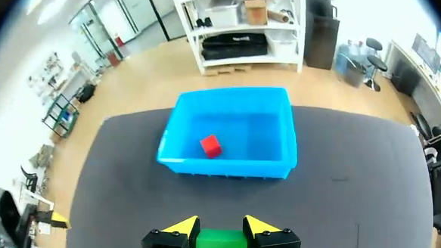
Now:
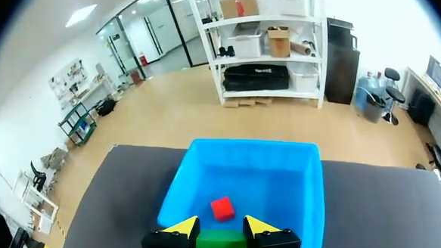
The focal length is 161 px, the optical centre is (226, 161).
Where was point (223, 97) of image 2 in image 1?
[203, 66]
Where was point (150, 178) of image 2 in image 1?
[144, 136]
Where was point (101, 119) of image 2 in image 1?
[83, 106]
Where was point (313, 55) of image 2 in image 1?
[291, 23]
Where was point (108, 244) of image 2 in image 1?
[111, 205]
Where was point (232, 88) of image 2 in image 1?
[211, 57]
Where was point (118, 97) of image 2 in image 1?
[97, 81]
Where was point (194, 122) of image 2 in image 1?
[176, 93]
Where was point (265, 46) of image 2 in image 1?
[242, 15]
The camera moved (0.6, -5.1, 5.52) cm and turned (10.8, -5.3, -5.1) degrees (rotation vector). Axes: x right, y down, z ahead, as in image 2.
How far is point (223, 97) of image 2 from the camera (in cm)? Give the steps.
Match in image 1: (203, 66)
Lens distortion: too large to triangulate
Estimated depth: about 170.7 cm
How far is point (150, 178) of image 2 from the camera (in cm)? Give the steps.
Match in image 1: (144, 136)
Lens distortion: too large to triangulate
Estimated depth: about 37.0 cm
